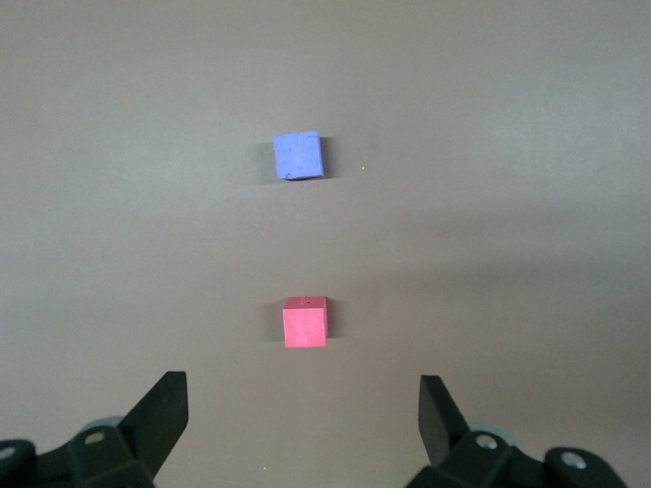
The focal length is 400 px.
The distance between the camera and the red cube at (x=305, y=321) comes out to 57.3 cm.
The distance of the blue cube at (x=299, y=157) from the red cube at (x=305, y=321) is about 23.4 cm.
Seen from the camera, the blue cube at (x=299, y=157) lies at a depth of 53.5 cm.
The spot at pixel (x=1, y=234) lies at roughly 62.5 cm from the camera.
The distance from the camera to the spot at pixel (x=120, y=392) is 66.1 cm.
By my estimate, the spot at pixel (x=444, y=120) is 57.6 cm from the camera.
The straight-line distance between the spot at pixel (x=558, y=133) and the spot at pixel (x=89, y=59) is 70.3 cm.
